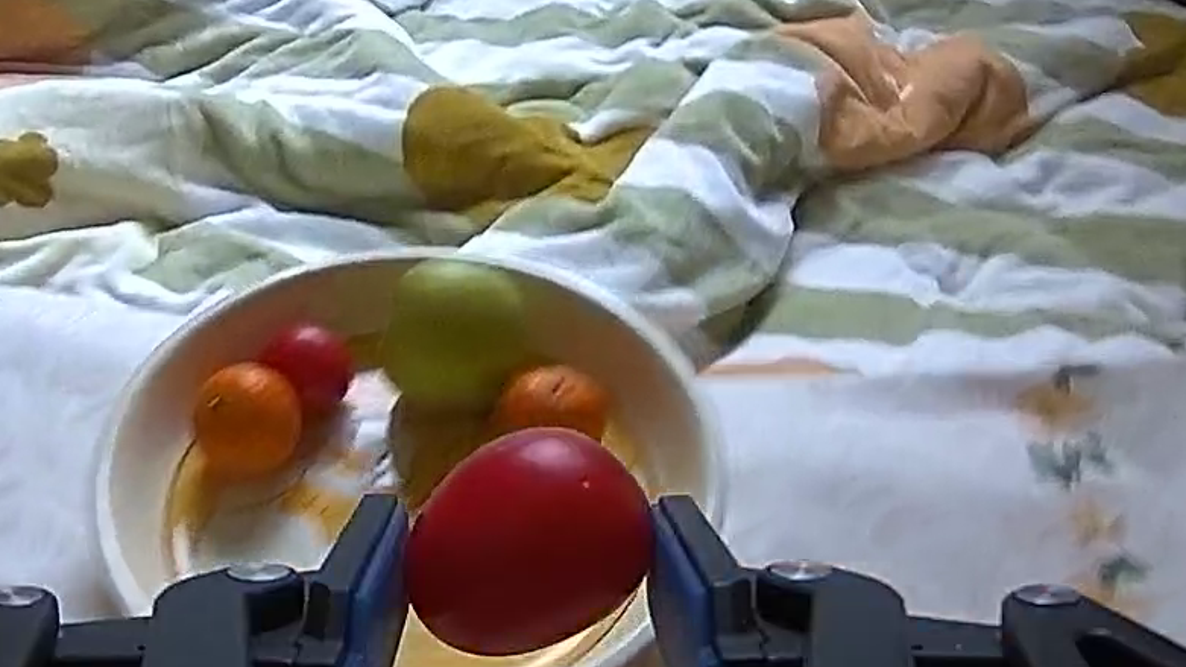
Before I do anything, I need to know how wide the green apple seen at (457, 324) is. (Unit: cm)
4.6 centimeters
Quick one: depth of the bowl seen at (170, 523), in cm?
34.4 centimeters
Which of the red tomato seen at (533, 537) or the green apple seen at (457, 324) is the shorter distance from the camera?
the red tomato
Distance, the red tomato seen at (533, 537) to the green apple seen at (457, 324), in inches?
9.4 inches
